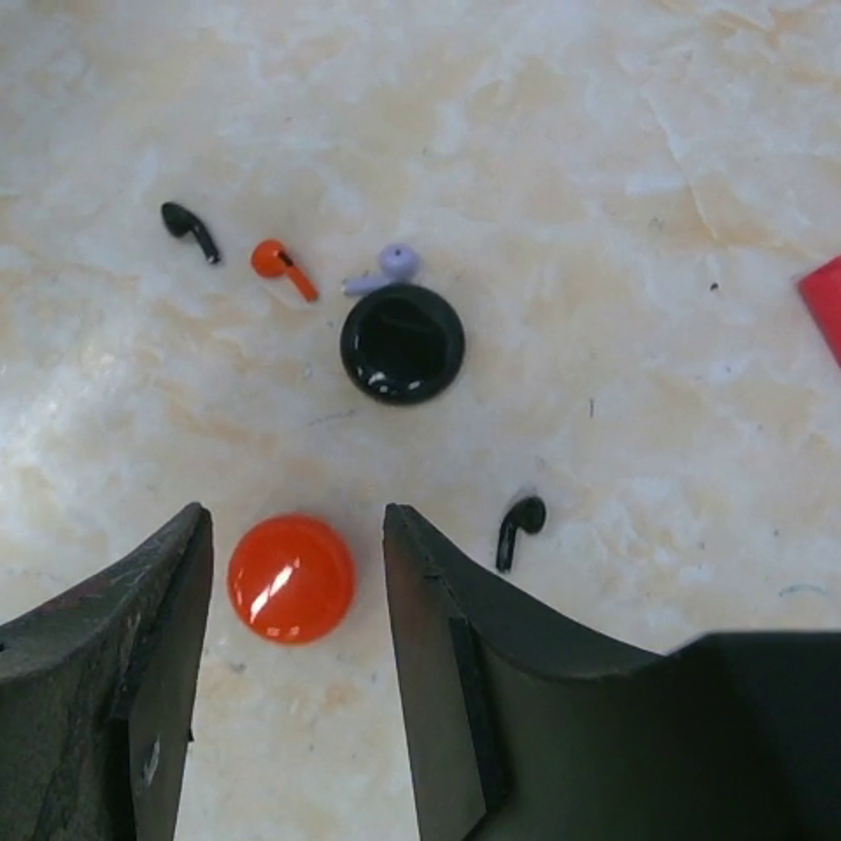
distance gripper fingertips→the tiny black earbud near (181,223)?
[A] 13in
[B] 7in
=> B
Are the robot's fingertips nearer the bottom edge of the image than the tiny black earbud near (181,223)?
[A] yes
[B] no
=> A
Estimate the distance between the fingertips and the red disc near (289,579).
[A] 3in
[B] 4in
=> B
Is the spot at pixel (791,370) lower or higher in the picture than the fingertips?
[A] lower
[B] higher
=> B
